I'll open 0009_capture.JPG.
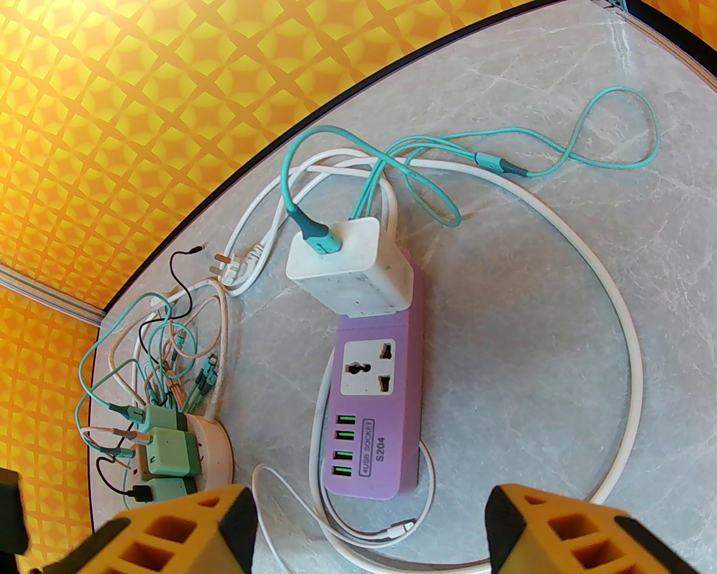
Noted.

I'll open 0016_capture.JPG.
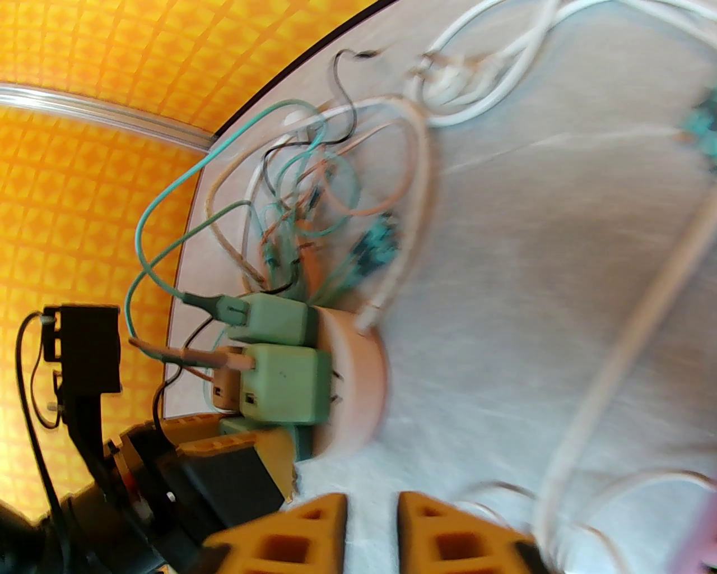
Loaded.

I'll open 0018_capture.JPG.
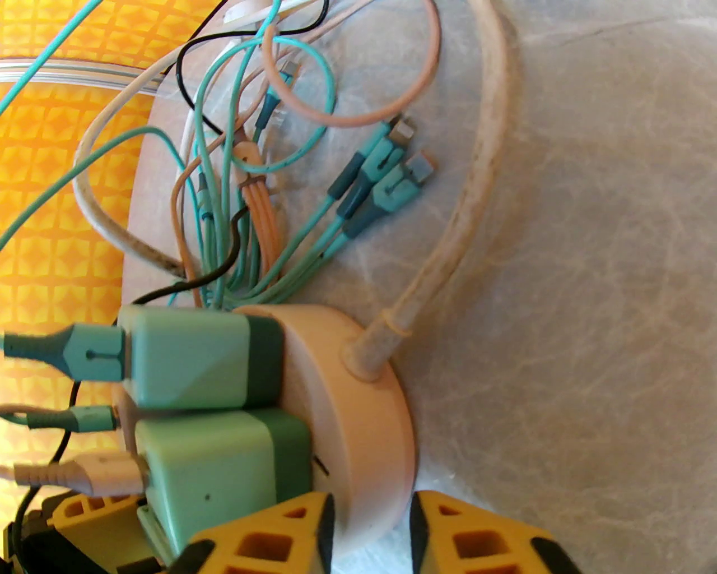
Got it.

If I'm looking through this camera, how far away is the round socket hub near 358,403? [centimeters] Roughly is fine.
The round socket hub near 358,403 lies at roughly 10 cm from the camera.
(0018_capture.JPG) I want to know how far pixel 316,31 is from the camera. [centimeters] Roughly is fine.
The distance from the camera to pixel 316,31 is 15 cm.
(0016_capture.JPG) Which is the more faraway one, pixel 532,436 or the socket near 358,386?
Comparing how far pixel 532,436 and the socket near 358,386 are from the camera, the farther is the socket near 358,386.
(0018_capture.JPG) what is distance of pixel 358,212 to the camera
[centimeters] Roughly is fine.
From the look of it, pixel 358,212 is 12 cm from the camera.
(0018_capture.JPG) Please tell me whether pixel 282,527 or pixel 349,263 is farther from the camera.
When pixel 282,527 and pixel 349,263 are compared by camera distance, the farther is pixel 349,263.
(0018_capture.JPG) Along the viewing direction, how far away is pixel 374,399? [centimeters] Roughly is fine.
From the lens, pixel 374,399 is about 10 cm away.
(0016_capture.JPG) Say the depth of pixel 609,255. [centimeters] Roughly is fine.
The distance from the camera to pixel 609,255 is 13 cm.
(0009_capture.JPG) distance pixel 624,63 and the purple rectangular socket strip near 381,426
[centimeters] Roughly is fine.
Going straight from pixel 624,63 to the purple rectangular socket strip near 381,426 covers 37 cm.
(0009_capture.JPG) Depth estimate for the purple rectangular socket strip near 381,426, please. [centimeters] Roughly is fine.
The purple rectangular socket strip near 381,426 appears at a camera distance of 20 cm.
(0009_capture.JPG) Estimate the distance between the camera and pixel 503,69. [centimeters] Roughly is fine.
The distance from the camera to pixel 503,69 is 29 cm.
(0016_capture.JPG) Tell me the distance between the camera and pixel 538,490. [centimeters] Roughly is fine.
Pixel 538,490 lies at roughly 14 cm from the camera.
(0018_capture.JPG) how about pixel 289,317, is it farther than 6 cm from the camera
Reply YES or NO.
YES
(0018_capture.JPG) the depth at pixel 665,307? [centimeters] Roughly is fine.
Pixel 665,307 is at a depth of 6 cm.
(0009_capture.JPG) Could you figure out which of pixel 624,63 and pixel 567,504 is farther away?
Seen from the camera, of pixel 624,63 and pixel 567,504 the further one is pixel 624,63.
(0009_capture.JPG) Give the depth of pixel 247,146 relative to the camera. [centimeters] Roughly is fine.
The estimated depth of pixel 247,146 from the camera is 49 cm.
